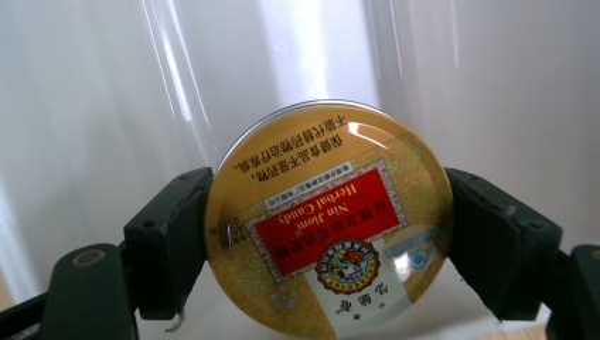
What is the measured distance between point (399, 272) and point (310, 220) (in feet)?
0.10

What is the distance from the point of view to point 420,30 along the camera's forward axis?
0.20 meters

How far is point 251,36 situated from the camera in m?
0.19

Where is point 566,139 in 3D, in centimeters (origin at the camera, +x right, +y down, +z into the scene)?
(19.6, -2.2, 22.4)

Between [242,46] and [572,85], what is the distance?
0.23m

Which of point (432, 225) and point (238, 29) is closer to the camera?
point (432, 225)

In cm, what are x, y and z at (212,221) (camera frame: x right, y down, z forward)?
(-2.2, 1.3, 7.8)

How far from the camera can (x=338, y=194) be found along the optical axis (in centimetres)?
7.9

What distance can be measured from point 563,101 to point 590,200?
8.2cm

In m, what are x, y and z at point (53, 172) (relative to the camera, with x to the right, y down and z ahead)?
(-0.152, 0.002, 0.188)

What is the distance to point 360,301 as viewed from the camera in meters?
0.09

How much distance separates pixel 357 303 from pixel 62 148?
197mm

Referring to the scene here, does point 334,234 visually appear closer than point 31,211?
Yes

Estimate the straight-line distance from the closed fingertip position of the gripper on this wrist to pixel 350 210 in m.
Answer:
0.03

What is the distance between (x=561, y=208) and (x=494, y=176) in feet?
0.21

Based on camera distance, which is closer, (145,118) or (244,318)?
(145,118)

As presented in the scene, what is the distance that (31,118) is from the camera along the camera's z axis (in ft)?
0.60

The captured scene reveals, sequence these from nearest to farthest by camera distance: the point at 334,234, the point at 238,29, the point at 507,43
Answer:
the point at 334,234, the point at 238,29, the point at 507,43

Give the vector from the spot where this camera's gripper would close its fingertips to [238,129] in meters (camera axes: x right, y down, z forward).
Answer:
(-0.048, -0.032, 0.083)

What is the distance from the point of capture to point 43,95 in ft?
0.59

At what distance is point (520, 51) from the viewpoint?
20.9cm

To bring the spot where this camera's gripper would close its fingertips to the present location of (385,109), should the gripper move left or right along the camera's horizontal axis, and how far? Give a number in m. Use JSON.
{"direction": "right", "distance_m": 0.048}

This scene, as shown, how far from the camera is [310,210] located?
79 millimetres

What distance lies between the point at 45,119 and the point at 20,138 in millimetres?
19

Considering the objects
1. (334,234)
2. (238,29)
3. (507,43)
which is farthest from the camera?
(507,43)

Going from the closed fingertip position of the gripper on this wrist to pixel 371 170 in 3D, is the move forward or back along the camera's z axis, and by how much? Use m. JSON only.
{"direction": "back", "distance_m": 0.034}

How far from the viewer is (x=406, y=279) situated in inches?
3.34
